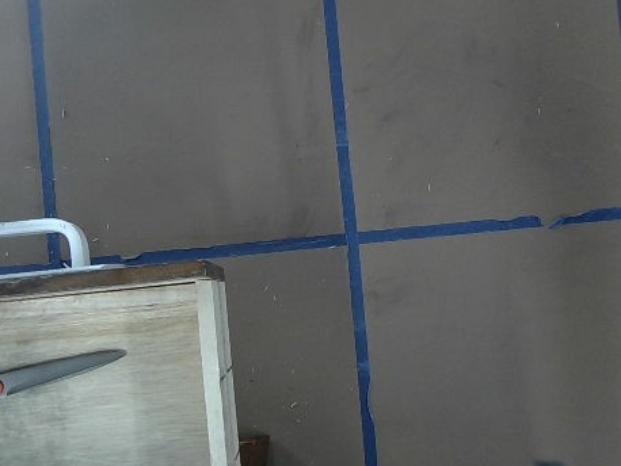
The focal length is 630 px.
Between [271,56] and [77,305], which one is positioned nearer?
[77,305]

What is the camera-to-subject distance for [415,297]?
517mm

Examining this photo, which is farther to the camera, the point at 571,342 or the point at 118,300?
the point at 571,342

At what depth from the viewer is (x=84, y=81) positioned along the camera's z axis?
1.689 feet

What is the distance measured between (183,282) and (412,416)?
26.0 cm

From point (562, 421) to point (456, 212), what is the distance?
7.57 inches

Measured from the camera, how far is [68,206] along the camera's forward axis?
0.513 meters

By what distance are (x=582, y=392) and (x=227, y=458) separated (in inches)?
12.69

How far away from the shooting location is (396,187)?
0.519 meters

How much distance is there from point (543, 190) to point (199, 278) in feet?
1.037

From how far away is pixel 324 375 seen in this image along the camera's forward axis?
51.4 cm

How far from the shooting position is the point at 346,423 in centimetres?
51.3

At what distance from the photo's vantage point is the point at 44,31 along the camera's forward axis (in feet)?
1.689

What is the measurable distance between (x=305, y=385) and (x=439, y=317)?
123 millimetres

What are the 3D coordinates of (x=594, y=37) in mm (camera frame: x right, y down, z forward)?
(231, -159, 527)

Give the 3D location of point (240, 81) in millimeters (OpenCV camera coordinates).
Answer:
(-57, -124, 518)

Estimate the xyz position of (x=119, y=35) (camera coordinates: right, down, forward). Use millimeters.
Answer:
(-156, -162, 516)

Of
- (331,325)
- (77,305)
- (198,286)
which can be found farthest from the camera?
(331,325)

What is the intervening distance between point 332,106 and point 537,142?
0.169 metres

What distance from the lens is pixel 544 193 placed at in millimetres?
522

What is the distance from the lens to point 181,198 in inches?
20.26

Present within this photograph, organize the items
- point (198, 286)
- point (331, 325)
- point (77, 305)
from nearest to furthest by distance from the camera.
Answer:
point (198, 286) → point (77, 305) → point (331, 325)

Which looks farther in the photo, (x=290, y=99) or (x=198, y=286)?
(x=290, y=99)
